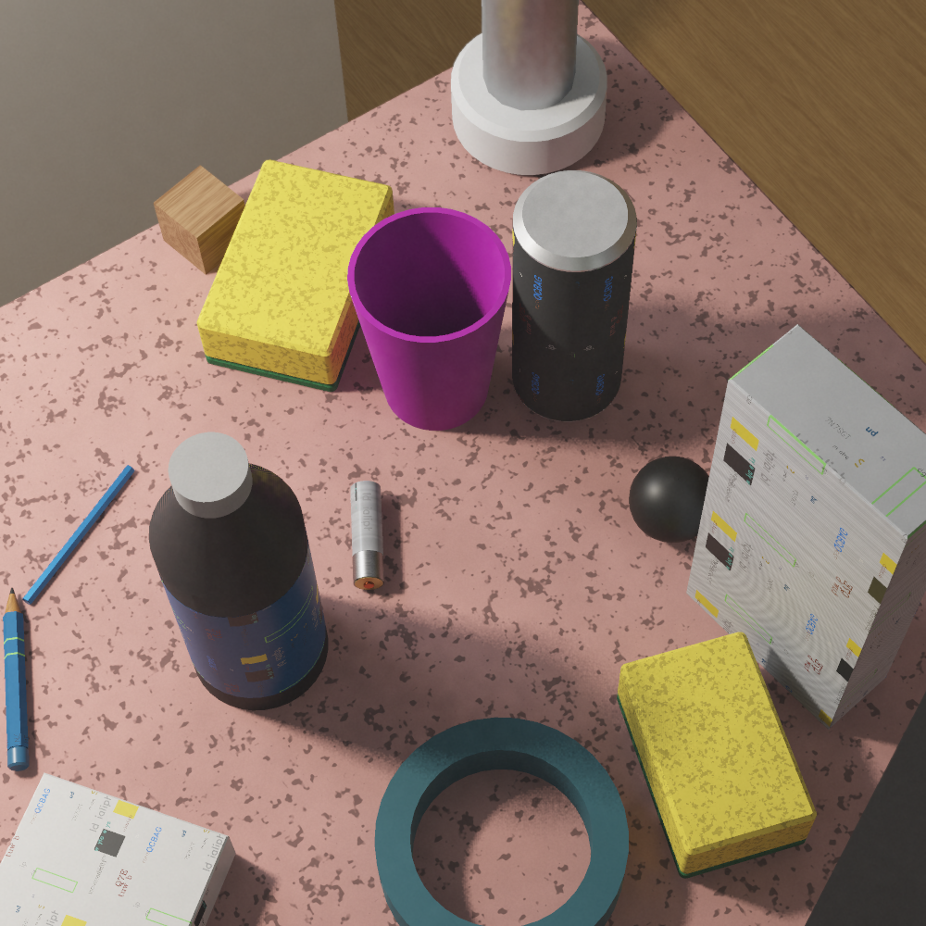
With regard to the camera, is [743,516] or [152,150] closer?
[743,516]

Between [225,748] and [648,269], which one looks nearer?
[225,748]

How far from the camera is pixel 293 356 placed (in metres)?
0.889

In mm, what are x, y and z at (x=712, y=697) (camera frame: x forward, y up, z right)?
(790, -99, 106)

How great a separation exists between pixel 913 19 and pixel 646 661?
148.7cm

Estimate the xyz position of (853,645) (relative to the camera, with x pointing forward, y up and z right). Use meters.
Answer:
(0.746, -0.073, 0.156)

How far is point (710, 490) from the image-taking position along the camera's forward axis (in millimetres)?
763

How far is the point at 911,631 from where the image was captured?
84.2 cm

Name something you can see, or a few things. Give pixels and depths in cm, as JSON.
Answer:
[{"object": "sponge", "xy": [714, 755], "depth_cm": 77.8}]

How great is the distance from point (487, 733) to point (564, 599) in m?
0.085

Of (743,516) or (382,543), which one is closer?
(743,516)

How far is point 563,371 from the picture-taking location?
0.854 metres

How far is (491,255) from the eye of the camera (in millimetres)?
843

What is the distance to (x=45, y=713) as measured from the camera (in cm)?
83.2

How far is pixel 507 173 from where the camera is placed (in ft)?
3.190

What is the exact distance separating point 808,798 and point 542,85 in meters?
0.379

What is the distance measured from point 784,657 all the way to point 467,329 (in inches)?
7.80

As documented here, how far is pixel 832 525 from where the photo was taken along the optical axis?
69.6 cm
